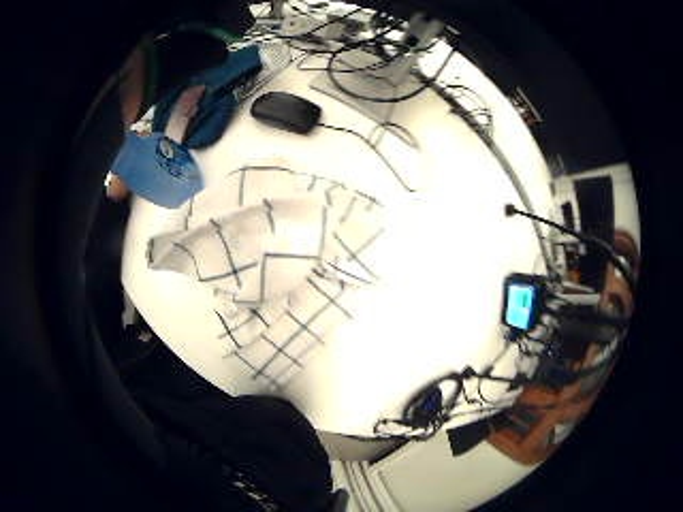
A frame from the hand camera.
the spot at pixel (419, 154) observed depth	23 centimeters
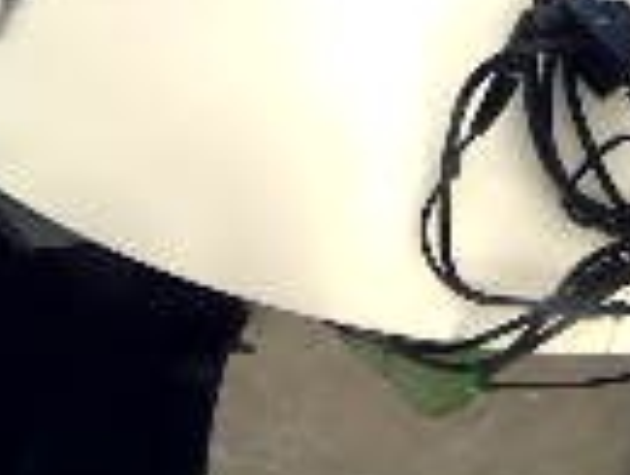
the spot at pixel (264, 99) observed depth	15 centimeters
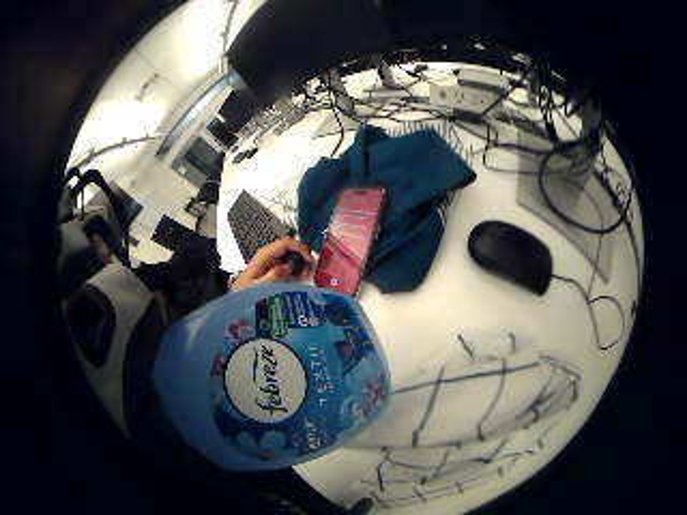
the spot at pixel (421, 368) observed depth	13 centimeters
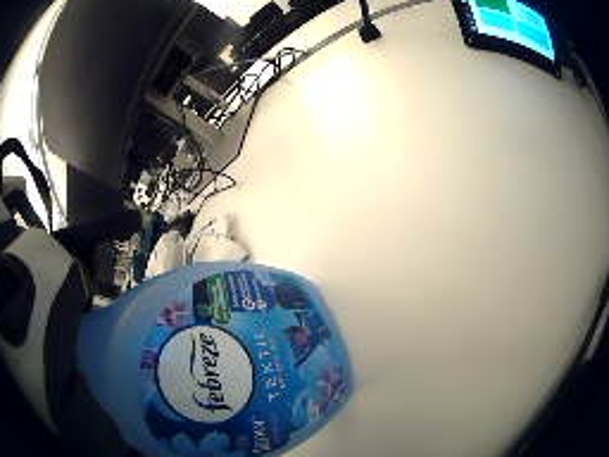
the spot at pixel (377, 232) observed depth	13 centimeters
